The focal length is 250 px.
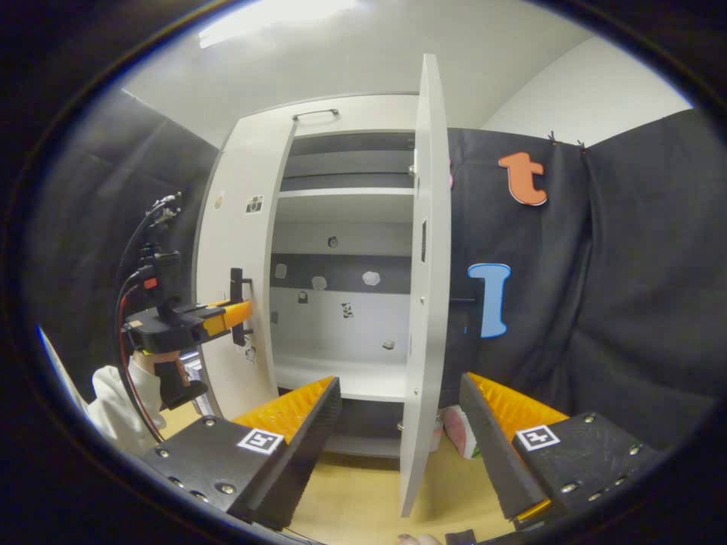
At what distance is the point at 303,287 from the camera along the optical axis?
76.4 cm

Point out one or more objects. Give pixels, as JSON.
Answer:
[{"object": "wooden floor", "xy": [360, 492]}, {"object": "white sleeve", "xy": [113, 409]}]

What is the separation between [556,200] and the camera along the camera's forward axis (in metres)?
0.67

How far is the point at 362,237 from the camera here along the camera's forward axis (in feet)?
2.42

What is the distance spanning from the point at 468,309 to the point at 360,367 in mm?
439

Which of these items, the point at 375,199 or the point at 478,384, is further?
the point at 375,199

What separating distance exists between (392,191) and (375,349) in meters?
0.53

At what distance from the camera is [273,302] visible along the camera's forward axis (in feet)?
2.56

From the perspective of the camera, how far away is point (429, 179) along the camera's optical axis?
17.5cm

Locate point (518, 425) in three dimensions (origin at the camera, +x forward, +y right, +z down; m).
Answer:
(0.070, 0.065, 0.077)

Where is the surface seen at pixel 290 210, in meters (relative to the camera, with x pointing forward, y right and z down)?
(0.601, -0.196, -0.182)

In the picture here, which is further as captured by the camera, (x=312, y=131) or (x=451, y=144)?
(x=451, y=144)

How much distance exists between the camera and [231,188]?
447 mm

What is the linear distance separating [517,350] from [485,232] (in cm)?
50.8

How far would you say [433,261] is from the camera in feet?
0.53

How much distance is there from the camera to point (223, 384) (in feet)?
1.37

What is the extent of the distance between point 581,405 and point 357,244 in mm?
1101
